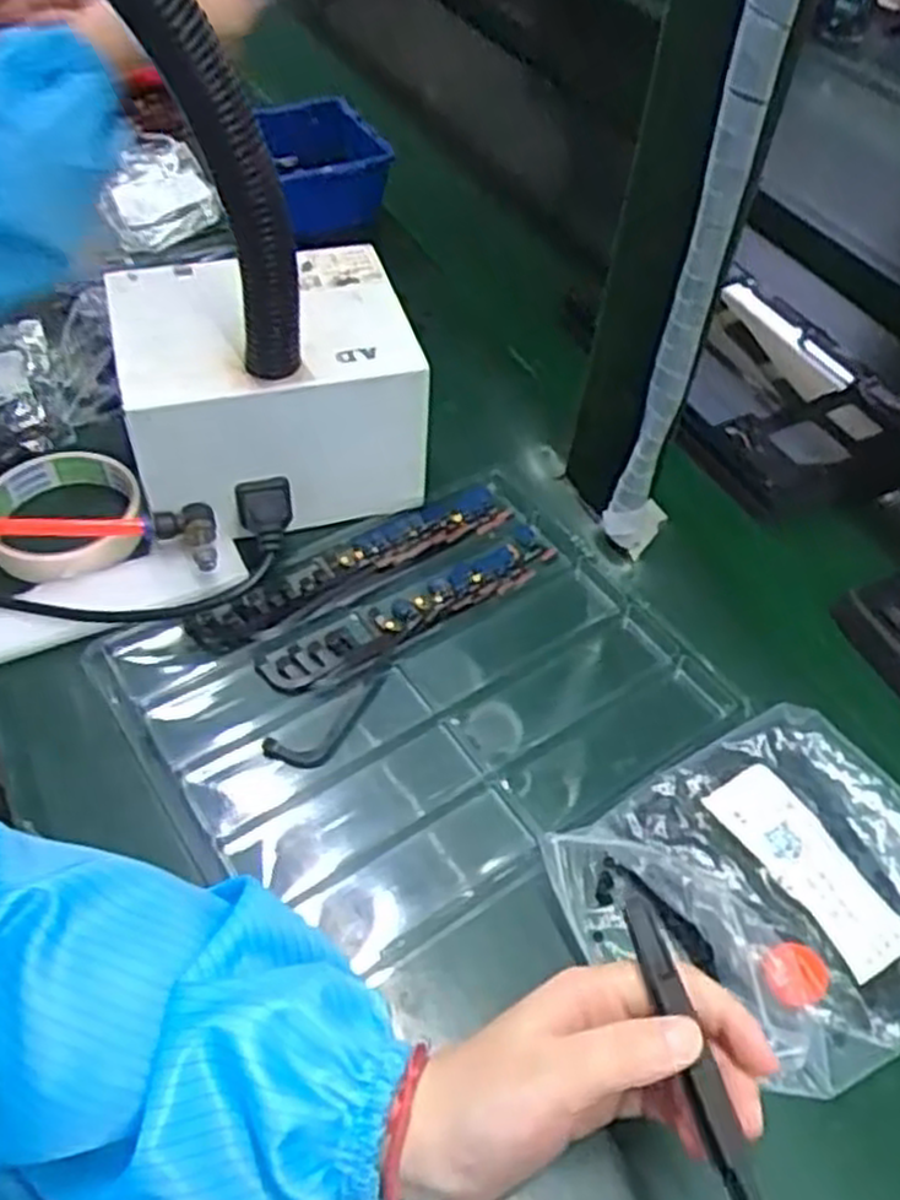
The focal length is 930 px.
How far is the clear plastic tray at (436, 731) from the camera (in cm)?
47.9
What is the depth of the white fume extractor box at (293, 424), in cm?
53.3
